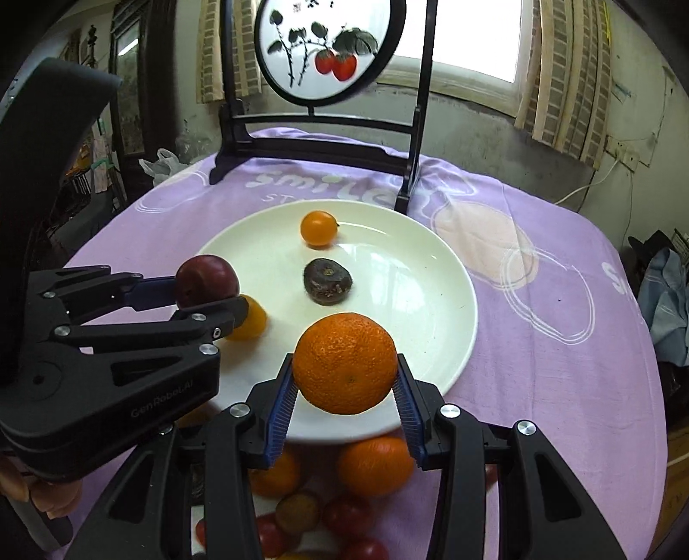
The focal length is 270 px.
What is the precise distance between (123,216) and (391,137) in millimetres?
929

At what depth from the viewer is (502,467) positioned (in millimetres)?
57

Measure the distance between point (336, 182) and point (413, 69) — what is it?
2.386 ft

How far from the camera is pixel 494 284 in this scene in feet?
0.844

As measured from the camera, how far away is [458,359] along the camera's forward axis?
16.6cm

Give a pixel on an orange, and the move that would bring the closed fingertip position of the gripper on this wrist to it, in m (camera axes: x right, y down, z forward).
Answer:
(345,363), offset (-0.001, -0.011, -0.035)

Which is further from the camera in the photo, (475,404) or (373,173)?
(373,173)

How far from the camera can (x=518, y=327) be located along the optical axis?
21.9 centimetres

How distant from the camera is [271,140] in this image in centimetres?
40.9

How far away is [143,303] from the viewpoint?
12.1cm

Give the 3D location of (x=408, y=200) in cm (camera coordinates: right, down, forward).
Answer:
(8.6, -12.6, 33.9)

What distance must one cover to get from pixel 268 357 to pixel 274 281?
82 mm

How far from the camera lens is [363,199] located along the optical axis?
35.6 centimetres

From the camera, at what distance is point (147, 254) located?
272 millimetres

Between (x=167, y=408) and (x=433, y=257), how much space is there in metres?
0.245

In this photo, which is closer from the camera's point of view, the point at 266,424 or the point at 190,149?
the point at 266,424

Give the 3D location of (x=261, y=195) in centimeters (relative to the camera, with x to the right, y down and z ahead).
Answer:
(-12.2, -14.2, 35.3)

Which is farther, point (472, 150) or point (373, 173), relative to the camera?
point (472, 150)
